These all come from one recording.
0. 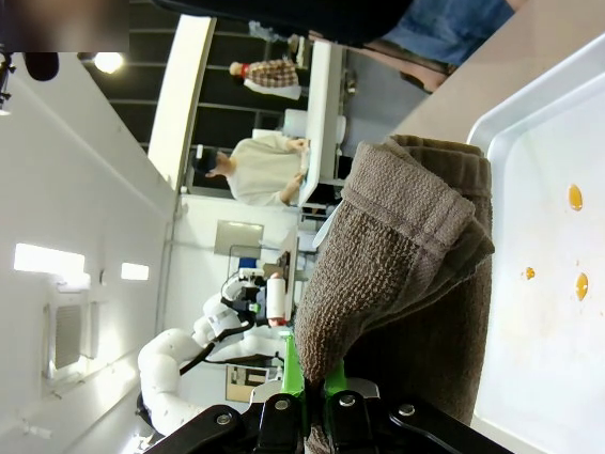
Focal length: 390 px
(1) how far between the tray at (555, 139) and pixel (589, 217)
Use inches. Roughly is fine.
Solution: 4 inches
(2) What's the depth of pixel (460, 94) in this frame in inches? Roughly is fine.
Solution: 20 inches
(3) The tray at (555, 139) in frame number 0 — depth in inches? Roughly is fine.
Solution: 12 inches
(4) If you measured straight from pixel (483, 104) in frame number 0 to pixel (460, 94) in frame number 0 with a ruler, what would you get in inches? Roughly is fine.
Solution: 3 inches
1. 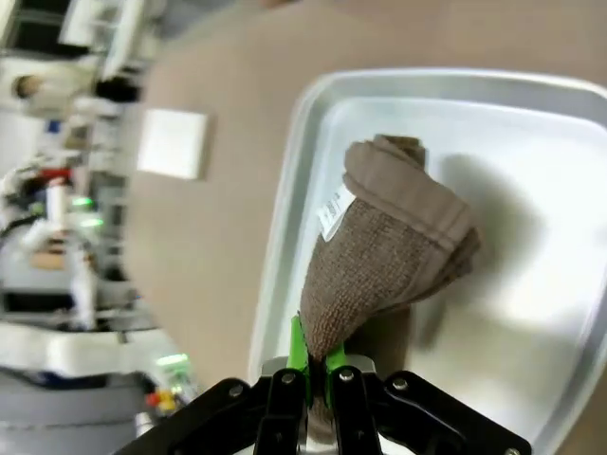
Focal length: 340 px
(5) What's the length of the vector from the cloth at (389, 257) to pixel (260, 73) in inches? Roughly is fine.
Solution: 15 inches
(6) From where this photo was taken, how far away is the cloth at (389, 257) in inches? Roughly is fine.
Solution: 4 inches
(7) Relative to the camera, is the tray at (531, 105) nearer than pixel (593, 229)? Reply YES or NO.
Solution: NO
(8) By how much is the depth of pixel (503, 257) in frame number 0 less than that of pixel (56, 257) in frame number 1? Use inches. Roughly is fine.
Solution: 83 inches
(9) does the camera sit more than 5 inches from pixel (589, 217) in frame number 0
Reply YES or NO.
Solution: YES
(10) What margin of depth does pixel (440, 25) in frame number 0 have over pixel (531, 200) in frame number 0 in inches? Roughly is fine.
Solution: 8 inches
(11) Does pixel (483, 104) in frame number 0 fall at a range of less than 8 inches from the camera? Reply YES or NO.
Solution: NO
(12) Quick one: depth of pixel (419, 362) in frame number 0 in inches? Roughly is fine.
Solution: 5 inches
